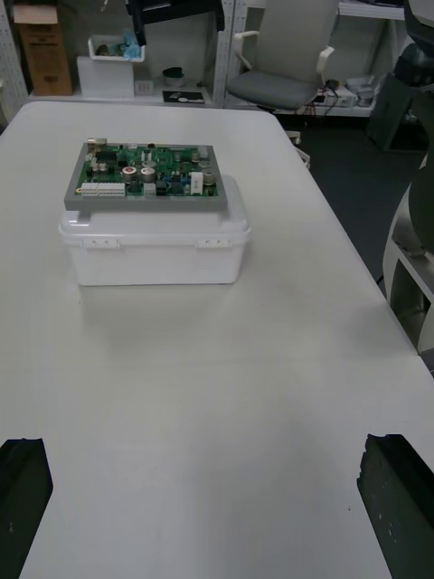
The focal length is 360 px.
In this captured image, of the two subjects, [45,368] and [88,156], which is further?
[88,156]

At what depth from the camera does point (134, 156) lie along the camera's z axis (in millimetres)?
498

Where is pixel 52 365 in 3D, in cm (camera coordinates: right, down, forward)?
(-19.4, 9.4, 42.5)

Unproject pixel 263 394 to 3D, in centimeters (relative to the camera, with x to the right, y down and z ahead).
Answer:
(5.9, 12.8, 42.3)

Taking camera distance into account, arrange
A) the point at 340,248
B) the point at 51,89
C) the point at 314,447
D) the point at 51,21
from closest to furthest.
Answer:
1. the point at 314,447
2. the point at 340,248
3. the point at 51,21
4. the point at 51,89

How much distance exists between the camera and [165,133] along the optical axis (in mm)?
937

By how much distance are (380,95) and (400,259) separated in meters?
2.926

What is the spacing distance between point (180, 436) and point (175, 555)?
0.342 ft

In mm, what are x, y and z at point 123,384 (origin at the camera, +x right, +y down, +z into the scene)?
(-107, 113, 417)

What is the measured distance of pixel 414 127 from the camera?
272.3 cm

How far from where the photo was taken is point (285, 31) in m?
2.166

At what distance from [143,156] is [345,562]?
51.6cm

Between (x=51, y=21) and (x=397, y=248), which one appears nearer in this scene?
(x=397, y=248)

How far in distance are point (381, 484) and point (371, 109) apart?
11.230 ft

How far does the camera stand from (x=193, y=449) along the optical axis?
0.372 m

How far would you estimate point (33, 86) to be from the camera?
2362 mm

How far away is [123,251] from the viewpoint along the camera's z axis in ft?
1.516

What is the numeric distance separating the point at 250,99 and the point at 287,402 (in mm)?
2102

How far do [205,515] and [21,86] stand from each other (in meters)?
2.851

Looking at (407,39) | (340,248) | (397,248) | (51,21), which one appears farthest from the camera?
(407,39)

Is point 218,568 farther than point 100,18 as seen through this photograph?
No

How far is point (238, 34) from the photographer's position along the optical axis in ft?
7.153

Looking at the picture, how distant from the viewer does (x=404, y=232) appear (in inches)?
19.09
